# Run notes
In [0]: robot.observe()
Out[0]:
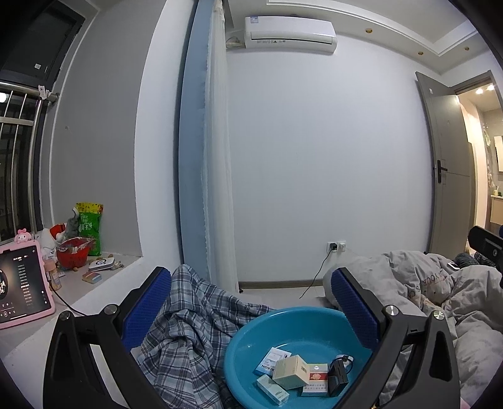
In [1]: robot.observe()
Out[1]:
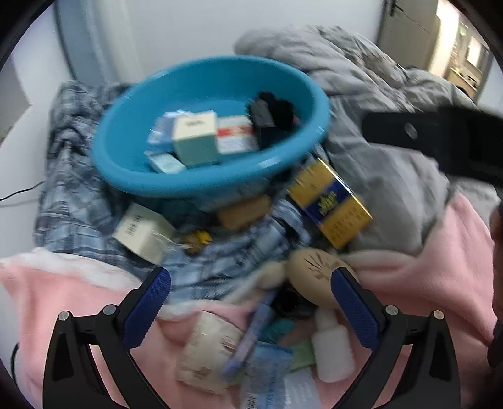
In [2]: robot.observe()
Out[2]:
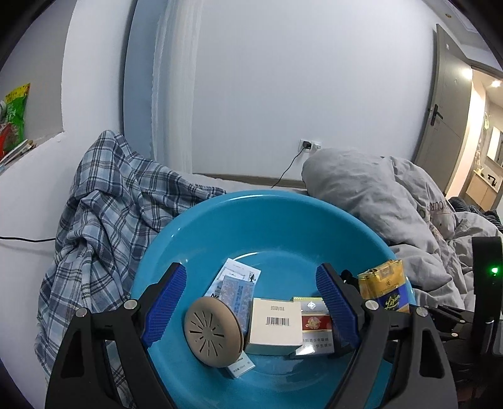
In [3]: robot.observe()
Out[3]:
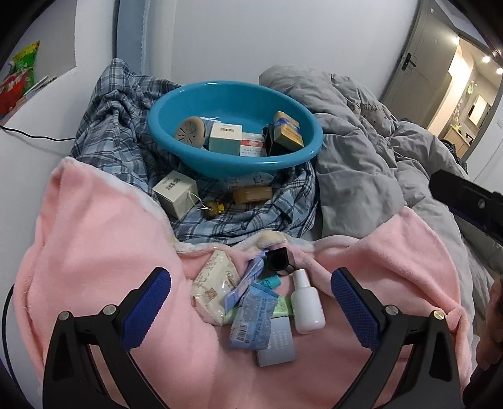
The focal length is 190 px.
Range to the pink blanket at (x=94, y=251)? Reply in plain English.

By my estimate, the pink blanket at (x=94, y=251) is 114 millimeters from the camera.

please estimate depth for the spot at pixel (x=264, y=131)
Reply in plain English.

The camera depth at the spot at pixel (x=264, y=131) is 409 millimeters.

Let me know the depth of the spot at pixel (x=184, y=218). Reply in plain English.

The spot at pixel (x=184, y=218) sits 288 millimeters from the camera.

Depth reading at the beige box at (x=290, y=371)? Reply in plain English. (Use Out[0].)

The distance from the camera to the beige box at (x=290, y=371) is 286 millimeters.

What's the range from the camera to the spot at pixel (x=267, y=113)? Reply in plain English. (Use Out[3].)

From the lens, the spot at pixel (x=267, y=113) is about 459 millimeters away.

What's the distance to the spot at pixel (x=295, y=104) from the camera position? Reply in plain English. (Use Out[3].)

The range from the camera to the spot at pixel (x=295, y=104) is 406 millimeters.

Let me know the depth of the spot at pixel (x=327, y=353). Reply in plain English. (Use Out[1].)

The z-distance from the camera to the spot at pixel (x=327, y=353) is 143 millimeters.

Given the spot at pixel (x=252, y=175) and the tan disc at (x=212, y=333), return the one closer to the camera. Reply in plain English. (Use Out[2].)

Measured from the camera, the closer of the spot at pixel (x=252, y=175) and the tan disc at (x=212, y=333) is the tan disc at (x=212, y=333).

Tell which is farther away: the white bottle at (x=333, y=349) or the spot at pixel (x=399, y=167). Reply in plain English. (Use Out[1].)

Comparing the spot at pixel (x=399, y=167) and the white bottle at (x=333, y=349), the more distant object is the spot at pixel (x=399, y=167).

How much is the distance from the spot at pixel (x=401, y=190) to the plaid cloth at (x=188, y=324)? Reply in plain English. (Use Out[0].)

The distance separating the spot at pixel (x=401, y=190) and the plaid cloth at (x=188, y=324) is roughly 1862 millimeters.

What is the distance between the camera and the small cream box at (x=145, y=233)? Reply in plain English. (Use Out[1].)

Along the camera's viewing axis, the small cream box at (x=145, y=233) is 182 millimeters out.

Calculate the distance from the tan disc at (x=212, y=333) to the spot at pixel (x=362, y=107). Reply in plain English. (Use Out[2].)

The tan disc at (x=212, y=333) and the spot at pixel (x=362, y=107) are 1588 millimeters apart.

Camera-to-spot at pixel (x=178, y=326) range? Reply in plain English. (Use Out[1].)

In camera coordinates, the spot at pixel (x=178, y=326) has a depth of 154 millimeters.

